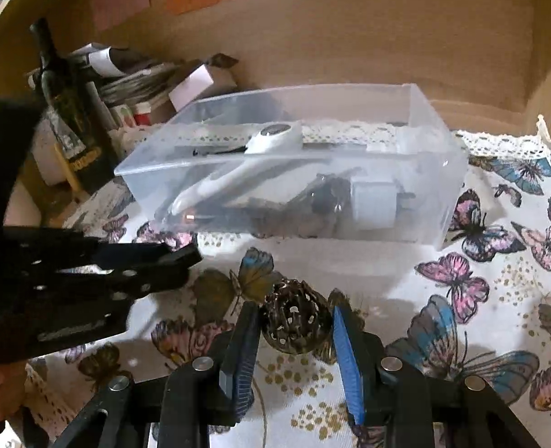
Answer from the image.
The spot at 78,141 and the spot at 114,318: distance?
[A] 322 mm
[B] 165 mm
[A] 322 mm
The spot at 111,138 and the spot at 383,146: distance?
[A] 783 mm
[B] 372 mm
[B] 372 mm
The spot at 356,401 and the spot at 525,139: distance?
[A] 579 mm
[B] 929 mm
[C] 361 mm
[C] 361 mm
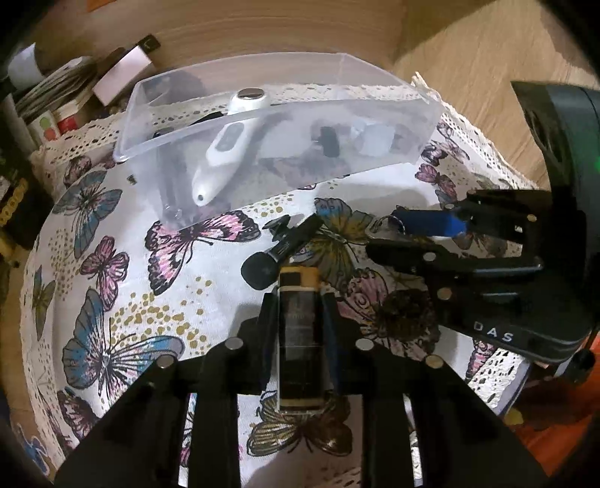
The spot at 188,320 and the spot at 360,74: distance?
[A] 1330 mm
[B] 815 mm
[C] 499 mm
[D] 306 mm
[D] 306 mm
The spot at 163,275 and the spot at 187,281: distance? Answer in millimetres.
17 mm
The spot at 302,242 and the spot at 420,308: distance?
[A] 192 mm
[B] 88 mm
[B] 88 mm
